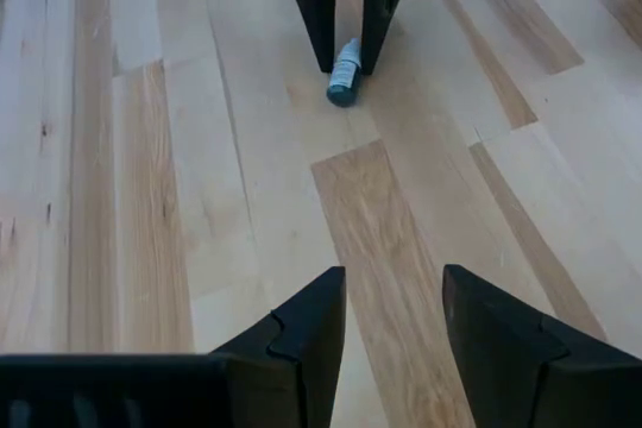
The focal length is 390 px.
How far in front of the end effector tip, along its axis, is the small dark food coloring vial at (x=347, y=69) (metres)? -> About 0.160 m.
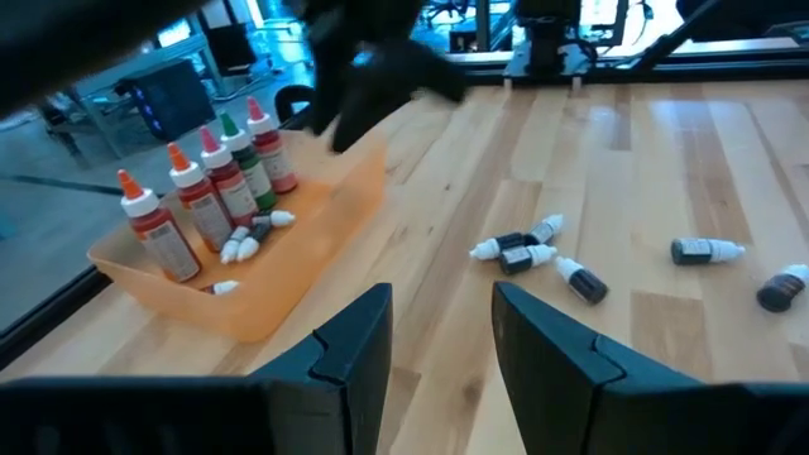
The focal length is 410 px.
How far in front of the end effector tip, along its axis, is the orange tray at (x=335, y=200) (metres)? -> About 0.275 m.
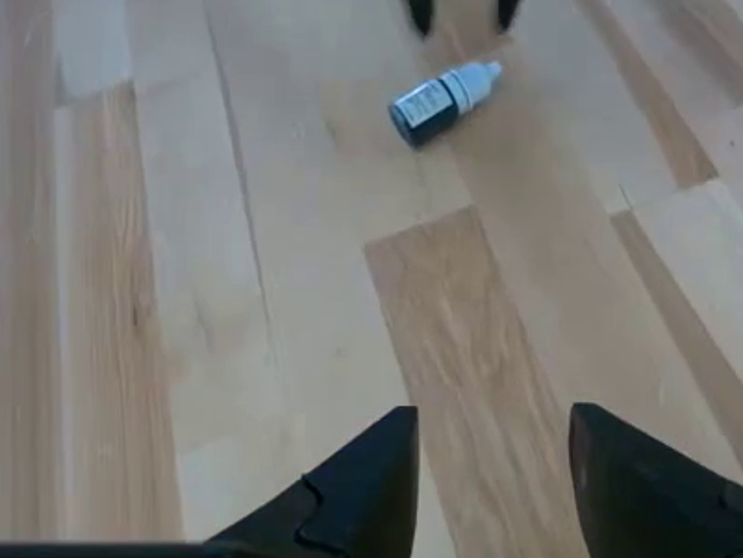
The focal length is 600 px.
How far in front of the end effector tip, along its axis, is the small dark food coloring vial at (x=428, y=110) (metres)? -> About 0.156 m.
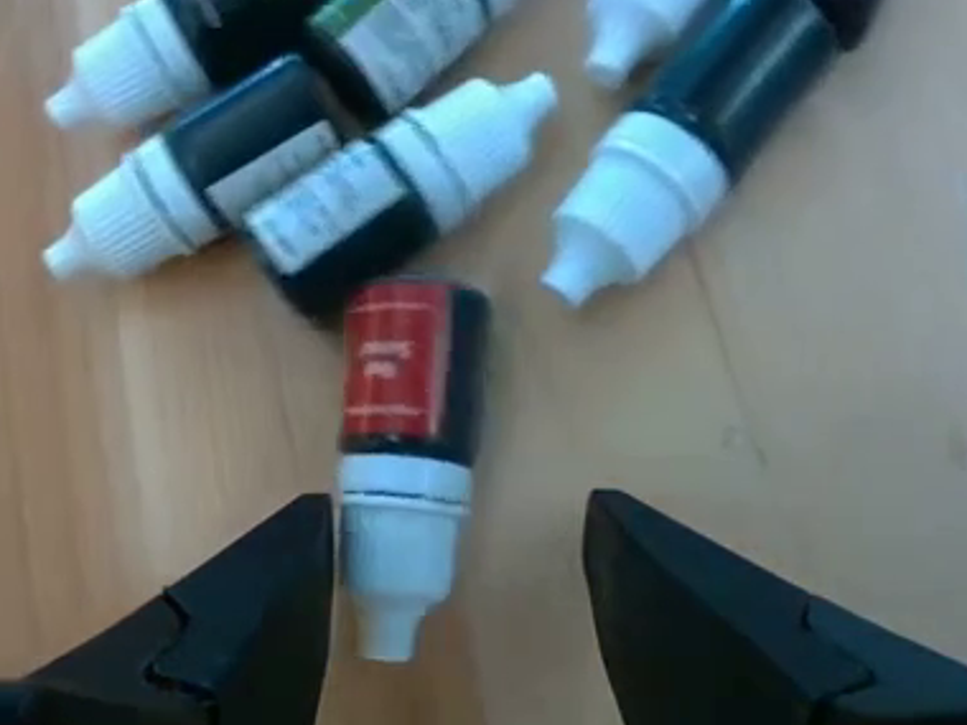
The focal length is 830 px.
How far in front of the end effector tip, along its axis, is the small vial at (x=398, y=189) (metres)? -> About 0.012 m.
